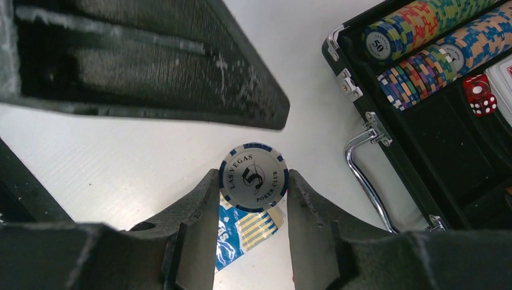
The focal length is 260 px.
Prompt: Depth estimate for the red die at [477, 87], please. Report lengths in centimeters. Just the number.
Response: 23.3

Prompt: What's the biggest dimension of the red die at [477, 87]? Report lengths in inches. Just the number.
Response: 1.4

